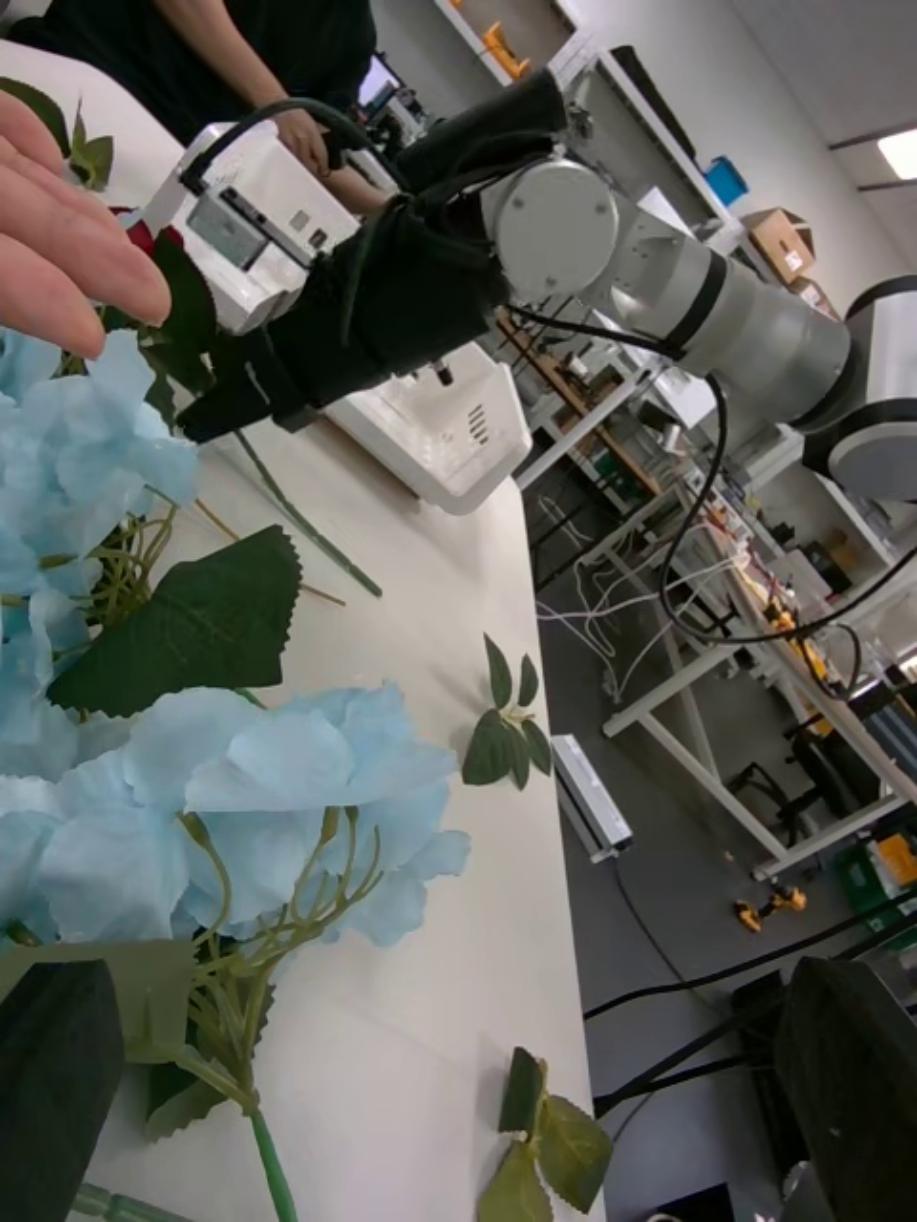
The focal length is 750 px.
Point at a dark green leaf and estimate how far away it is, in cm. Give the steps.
Position in the image: (230, 617)
Endpoints: (48, 696), (296, 595)
Apparent size = √((296 - 48)² + (696 - 595)²) = 268 px
True size ≈ 7.7 cm
Distance = focal length · true size / apparent size = 750 · 7.7 / 268 = 21.5 cm
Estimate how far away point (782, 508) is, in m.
5.269
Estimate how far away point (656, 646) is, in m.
3.959
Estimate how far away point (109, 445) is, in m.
0.236
